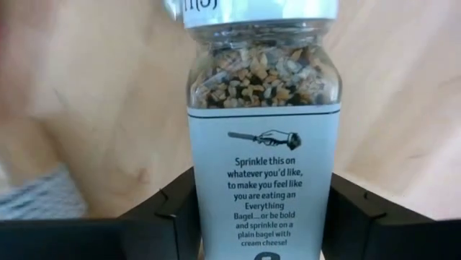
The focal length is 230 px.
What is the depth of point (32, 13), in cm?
11.9
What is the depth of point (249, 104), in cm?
6.0
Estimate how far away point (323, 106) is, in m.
0.061
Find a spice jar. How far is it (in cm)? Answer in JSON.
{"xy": [264, 81], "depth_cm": 5.9}
